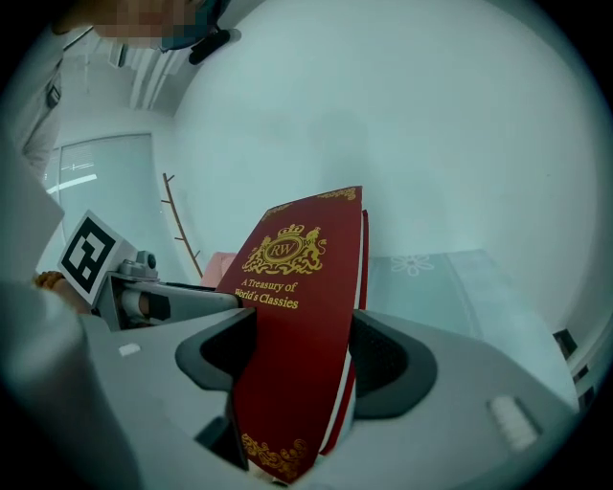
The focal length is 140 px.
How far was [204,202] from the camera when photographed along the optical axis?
3.588 feet

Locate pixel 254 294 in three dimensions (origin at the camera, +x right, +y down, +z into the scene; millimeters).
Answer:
(-41, 44, 112)

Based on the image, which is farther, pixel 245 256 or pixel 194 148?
pixel 194 148

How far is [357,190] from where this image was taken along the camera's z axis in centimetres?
14.0

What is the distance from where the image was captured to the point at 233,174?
812 millimetres

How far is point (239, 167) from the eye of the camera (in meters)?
0.763

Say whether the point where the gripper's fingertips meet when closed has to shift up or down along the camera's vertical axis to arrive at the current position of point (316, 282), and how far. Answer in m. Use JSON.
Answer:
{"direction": "up", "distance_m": 0.022}

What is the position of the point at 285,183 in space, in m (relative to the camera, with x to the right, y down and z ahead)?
(-0.088, -0.271, 0.651)

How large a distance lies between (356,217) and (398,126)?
507 mm

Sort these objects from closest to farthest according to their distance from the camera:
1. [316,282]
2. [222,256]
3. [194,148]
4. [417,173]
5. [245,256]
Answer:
[316,282] < [245,256] < [417,173] < [222,256] < [194,148]

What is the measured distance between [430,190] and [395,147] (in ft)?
0.613

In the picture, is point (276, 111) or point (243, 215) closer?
point (276, 111)

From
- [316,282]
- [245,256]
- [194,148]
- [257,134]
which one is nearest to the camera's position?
[316,282]

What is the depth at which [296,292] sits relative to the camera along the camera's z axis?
10.4cm

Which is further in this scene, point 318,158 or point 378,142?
point 318,158

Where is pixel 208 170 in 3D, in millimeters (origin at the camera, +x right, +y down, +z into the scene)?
(-745, -543, 937)

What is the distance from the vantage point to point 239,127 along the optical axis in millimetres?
667

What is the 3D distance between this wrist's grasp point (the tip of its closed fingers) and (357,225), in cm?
8.5

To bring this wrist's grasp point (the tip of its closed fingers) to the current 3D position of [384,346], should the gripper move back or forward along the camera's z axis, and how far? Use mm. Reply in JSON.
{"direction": "back", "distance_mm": 57}

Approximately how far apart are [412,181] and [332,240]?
0.485 meters

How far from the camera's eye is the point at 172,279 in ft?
3.947

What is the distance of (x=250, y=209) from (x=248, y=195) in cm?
8.1

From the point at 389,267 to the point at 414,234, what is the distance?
153 millimetres

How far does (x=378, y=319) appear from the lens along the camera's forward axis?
6.4cm

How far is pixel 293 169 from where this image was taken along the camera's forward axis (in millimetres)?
609

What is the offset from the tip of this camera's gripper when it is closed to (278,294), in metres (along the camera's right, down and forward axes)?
(-0.013, -0.012, 0.000)

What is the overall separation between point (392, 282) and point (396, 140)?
466 mm
